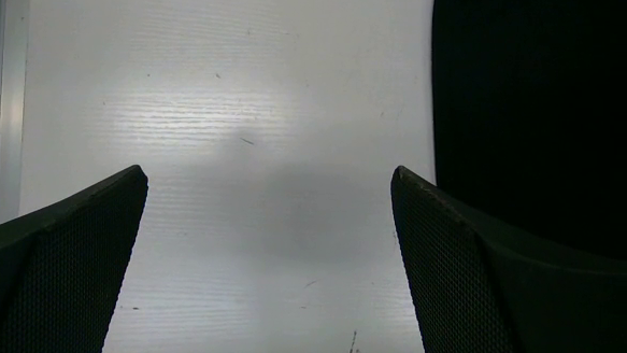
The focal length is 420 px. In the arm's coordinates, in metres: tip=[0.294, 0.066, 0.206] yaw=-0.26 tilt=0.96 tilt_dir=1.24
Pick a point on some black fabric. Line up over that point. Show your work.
Black fabric: at (530, 53)
Going straight down, the gripper lands at: (252, 162)
Error right in the picture: about 0.241 m
Error up in the picture: about 0.096 m
Picture right, in the arm's axes = (cos(yaw), sin(yaw)) = (cos(-0.26), sin(-0.26)) = (0.966, -0.257)
Picture up, in the arm's axes = (-sin(yaw), cos(yaw)) = (0.257, 0.966)
Move = error right * picture right + error up * picture up = 0.241 * (0.966, -0.257) + 0.096 * (0.257, 0.966) = (0.257, 0.031) m
New position = tip + move = (0.294, 0.066) + (0.257, 0.031) = (0.551, 0.097) m
Distance to move = sqrt(0.257^2 + 0.031^2) = 0.259 m
Lined up already (within 0.02 m)? 0.259 >= 0.02, so no
